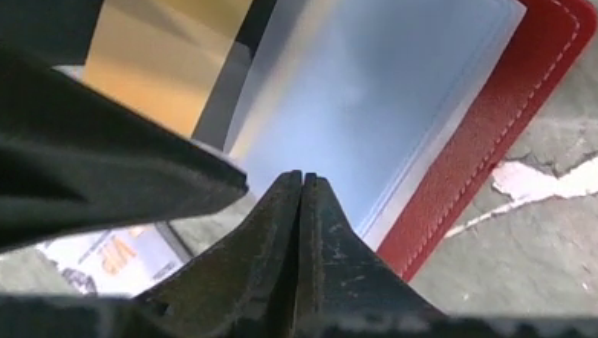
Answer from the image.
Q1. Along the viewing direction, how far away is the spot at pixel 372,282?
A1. Estimated at 88 millimeters.

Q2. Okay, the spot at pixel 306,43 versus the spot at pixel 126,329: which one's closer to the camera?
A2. I'd say the spot at pixel 126,329.

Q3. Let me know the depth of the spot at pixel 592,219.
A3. 160 millimeters.

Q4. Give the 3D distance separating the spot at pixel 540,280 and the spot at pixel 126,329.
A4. Roughly 160 millimeters in a straight line.

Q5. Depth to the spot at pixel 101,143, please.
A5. Approximately 128 millimeters.

